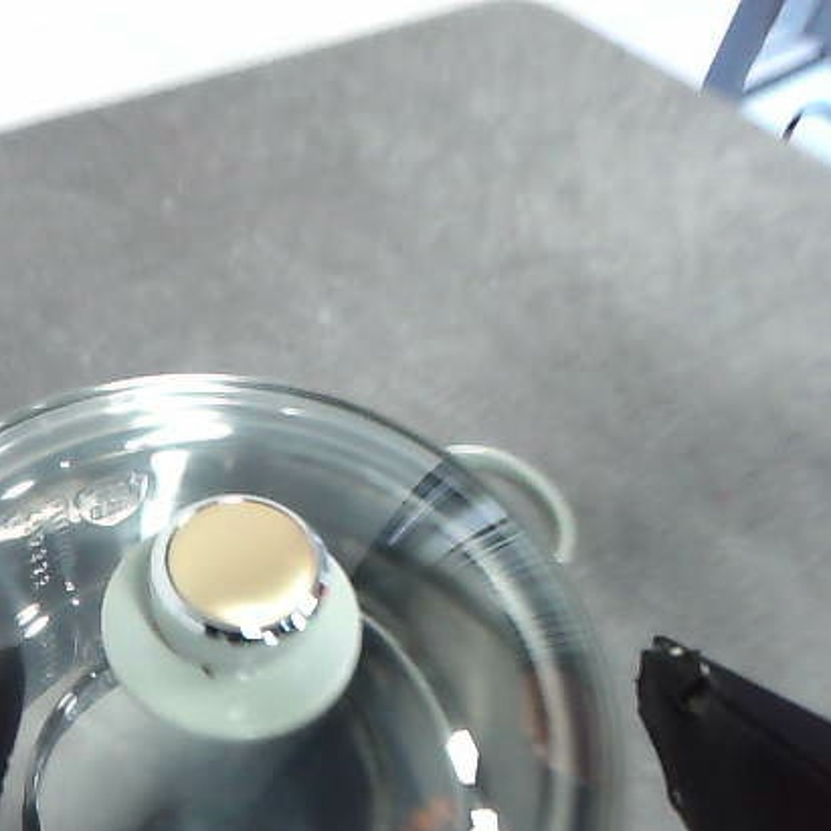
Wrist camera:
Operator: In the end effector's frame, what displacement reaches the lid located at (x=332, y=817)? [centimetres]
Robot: left: 0.1 centimeters, down: 17.6 centimeters, forward: 17.7 centimeters
